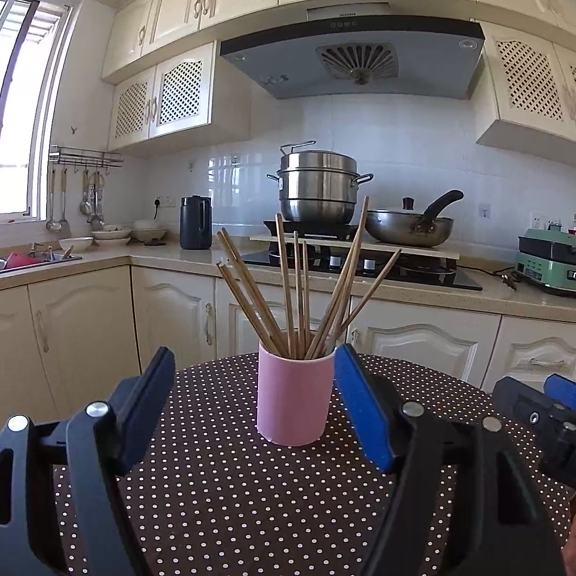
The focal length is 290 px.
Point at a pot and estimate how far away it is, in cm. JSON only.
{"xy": [318, 183], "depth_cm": 89.2}
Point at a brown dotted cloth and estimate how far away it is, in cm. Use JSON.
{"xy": [217, 501], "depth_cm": 20.2}
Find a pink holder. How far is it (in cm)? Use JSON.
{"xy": [294, 389], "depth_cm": 26.5}
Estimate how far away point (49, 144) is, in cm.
111.7
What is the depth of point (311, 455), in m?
0.27
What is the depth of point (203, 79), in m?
1.08
